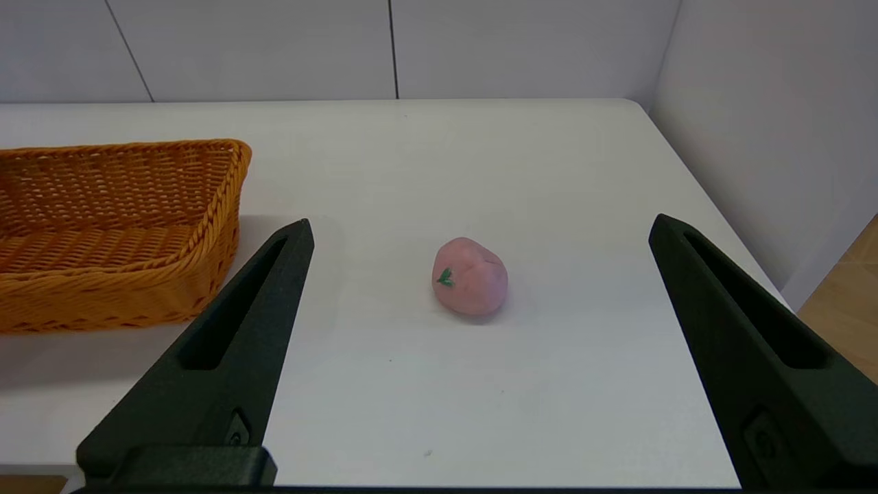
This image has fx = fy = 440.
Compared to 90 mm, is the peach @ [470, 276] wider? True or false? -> False.
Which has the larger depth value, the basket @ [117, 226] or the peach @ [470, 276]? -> The basket.
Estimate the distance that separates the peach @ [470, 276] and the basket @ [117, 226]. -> About 34.7 cm.
